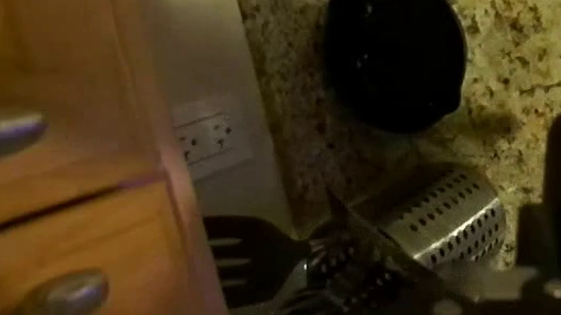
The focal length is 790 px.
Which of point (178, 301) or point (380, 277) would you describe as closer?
point (178, 301)

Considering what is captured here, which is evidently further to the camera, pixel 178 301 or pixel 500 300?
pixel 178 301

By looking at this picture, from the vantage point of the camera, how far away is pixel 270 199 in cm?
86.8

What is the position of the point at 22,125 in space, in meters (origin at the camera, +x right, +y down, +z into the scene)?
(-0.069, -0.008, 0.236)

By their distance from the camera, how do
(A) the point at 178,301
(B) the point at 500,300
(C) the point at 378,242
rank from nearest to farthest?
(B) the point at 500,300 < (A) the point at 178,301 < (C) the point at 378,242

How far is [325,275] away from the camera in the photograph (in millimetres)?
731

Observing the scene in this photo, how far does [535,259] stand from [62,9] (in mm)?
191

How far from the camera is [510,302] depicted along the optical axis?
0.397 ft

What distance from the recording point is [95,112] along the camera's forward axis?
11.05 inches

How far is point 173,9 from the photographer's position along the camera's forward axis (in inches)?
30.42

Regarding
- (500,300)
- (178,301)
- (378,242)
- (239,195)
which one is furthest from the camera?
(239,195)

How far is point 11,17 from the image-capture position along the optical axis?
26.4cm

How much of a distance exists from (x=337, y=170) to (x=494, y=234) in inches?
8.03

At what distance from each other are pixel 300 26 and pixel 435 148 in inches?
7.48

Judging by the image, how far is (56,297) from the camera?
23.9 centimetres

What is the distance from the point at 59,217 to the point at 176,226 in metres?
0.053

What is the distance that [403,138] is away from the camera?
2.639ft

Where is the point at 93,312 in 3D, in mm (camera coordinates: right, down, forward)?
(-55, 47, 251)

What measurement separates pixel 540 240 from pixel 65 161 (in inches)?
6.70

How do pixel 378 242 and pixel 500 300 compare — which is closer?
pixel 500 300

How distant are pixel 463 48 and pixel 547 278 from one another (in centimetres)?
62.6

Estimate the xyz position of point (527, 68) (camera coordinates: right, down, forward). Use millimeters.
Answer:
(226, -83, 705)

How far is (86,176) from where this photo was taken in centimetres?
27.4
